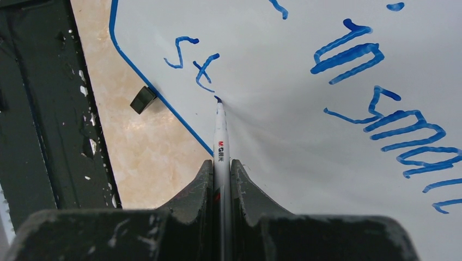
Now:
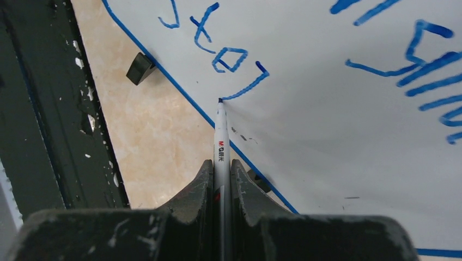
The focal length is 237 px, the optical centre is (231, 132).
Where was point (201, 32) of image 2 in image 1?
[202, 74]
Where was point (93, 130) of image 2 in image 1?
[94, 153]
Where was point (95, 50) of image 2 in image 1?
[99, 80]
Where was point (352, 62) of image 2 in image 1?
[329, 110]
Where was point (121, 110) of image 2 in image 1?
[122, 135]
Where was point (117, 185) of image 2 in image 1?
[115, 206]
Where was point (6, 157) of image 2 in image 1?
[6, 179]
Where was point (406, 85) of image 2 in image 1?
[370, 131]
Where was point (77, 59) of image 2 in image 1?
[81, 87]
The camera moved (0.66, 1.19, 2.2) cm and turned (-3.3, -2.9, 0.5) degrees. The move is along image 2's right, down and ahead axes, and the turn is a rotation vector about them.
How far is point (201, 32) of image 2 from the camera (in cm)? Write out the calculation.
Same point in image 1: (202, 74)
Lens distortion: small
Without the rotation = (202, 74) rotated by (3.3, 2.9, -0.5) degrees = (213, 60)
Parallax in y = 60 − 32 = 28 px
Pixels from centre = 60 − 132 = -72 px
Depth = (focal length × move down − pixels from centre × move ahead) / parallax = (237 × 1.19 − (-72) × 2.2) / 28 = (282.03 − (-158.4)) / 28 = 440.43 / 28 = 15.7 cm
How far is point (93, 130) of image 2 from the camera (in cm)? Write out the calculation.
Same point in image 1: (94, 153)
Lens distortion: small
Without the rotation = (94, 153) rotated by (3.3, 2.9, -0.5) degrees = (110, 140)
Parallax in x = 110 − 93 = 17 px
Pixels from centre = 110 − 231 = -121 px
Depth = (focal length × move right − pixels from centre × move ahead) / parallax = (237 × 0.66 − (-121) × 2.2) / 17 = (156.42 − (-266.2)) / 17 = 422.62 / 17 = 24.9 cm
